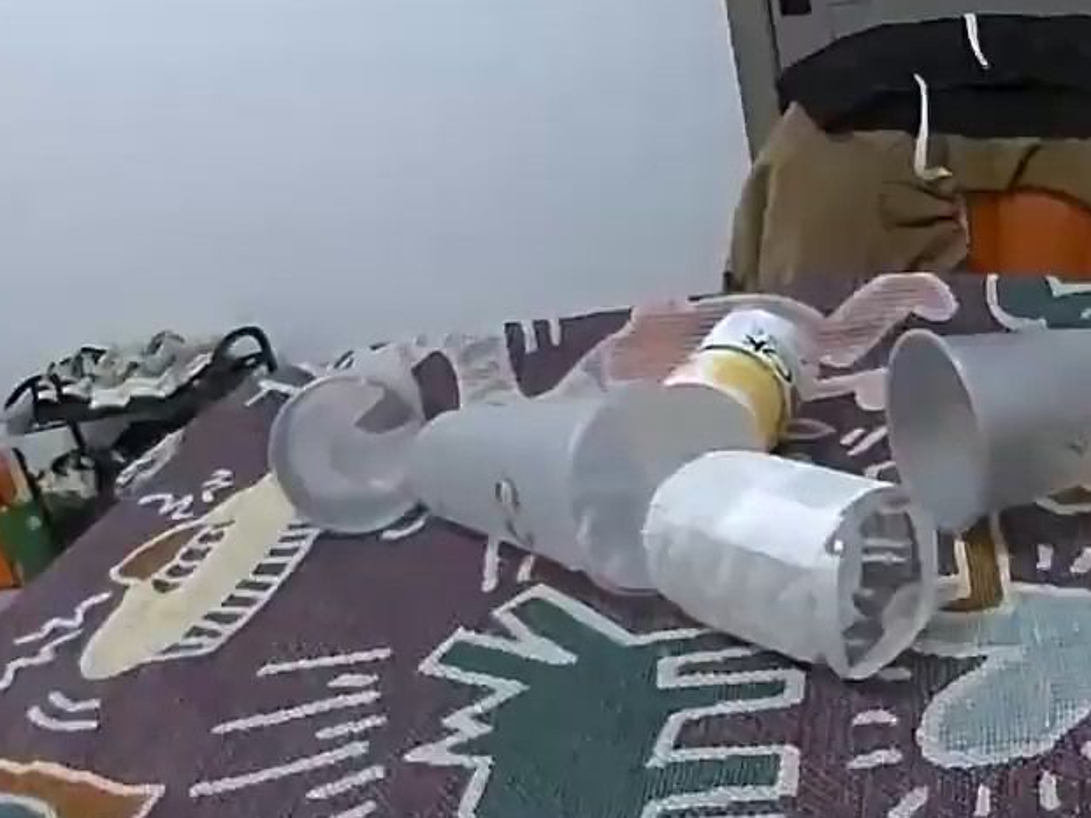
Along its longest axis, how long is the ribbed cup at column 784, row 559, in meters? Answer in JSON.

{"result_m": 0.114}

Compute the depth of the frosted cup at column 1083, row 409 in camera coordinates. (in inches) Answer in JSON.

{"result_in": 16.9}

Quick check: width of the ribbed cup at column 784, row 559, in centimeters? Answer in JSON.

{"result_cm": 6.7}

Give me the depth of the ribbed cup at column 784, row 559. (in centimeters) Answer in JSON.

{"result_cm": 36.5}

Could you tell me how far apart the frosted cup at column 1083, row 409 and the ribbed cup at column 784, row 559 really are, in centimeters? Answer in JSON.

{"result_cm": 16.0}

